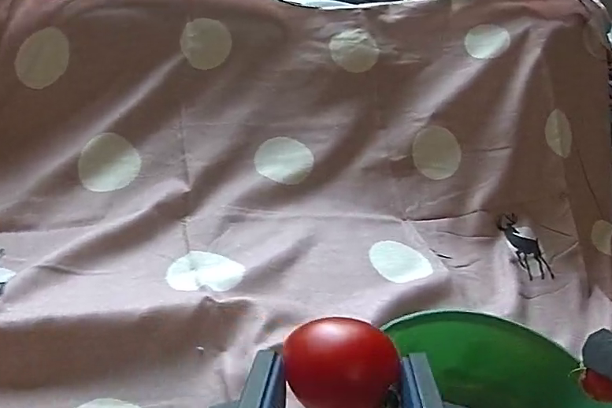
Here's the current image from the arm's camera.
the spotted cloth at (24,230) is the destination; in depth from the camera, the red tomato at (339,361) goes farther
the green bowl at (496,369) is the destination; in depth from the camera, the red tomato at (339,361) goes farther
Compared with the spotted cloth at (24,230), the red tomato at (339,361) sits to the right in the photo.
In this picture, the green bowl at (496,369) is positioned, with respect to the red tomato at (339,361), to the right.
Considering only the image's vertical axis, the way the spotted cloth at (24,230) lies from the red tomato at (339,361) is up.
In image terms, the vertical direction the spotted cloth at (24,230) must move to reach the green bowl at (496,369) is down.
